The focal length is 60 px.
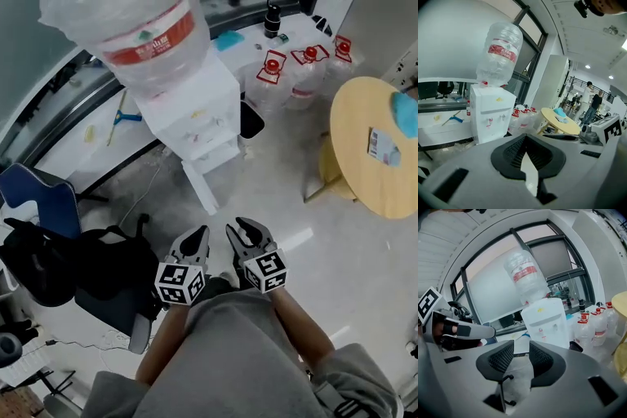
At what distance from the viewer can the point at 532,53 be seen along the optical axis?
1208 mm

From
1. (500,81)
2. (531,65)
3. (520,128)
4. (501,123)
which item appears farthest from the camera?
(531,65)

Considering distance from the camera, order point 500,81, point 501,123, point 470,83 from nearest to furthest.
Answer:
1. point 500,81
2. point 501,123
3. point 470,83

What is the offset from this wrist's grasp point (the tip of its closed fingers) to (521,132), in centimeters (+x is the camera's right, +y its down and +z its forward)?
(-3.0, 55.6, 113.9)

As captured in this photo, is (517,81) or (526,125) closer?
(526,125)

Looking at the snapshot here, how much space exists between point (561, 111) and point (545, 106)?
1.629 ft

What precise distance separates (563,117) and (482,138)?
97.9 centimetres

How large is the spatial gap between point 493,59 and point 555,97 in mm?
1464

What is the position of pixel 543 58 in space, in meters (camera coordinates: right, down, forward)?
(0.515, -1.136, 1.237)

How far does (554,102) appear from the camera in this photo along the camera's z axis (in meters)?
1.642

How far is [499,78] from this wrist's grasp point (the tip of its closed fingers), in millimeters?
380

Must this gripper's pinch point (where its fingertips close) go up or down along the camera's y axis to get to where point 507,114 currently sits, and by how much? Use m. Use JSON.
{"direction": "down", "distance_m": 0.041}

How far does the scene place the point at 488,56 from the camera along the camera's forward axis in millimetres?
269

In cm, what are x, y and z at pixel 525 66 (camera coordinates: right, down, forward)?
(7.7, -91.1, 134.1)

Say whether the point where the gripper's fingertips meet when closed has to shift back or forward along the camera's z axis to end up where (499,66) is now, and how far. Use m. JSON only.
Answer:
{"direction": "forward", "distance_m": 0.206}

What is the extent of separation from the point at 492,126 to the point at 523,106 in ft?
3.997

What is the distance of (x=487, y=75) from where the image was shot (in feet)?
1.041

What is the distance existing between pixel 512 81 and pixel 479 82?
124.9cm

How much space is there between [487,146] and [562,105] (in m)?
3.003

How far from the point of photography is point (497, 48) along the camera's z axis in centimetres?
26.1

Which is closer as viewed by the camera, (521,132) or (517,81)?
(521,132)

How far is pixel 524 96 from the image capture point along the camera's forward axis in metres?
1.670

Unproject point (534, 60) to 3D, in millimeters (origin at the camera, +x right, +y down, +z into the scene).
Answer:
(287, -1106, 1349)

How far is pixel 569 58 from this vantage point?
1.734m

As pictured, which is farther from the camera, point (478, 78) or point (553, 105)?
point (553, 105)

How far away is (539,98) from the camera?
140.8 cm

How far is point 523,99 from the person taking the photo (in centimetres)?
168.7
